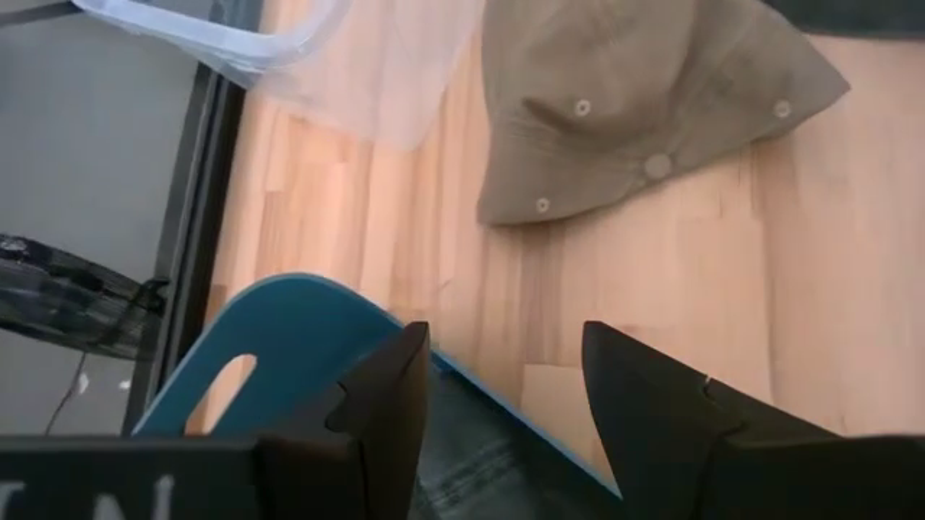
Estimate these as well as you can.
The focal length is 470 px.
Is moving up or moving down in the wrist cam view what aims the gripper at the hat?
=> up
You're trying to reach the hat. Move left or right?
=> right
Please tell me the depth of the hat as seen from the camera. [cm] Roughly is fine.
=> 25
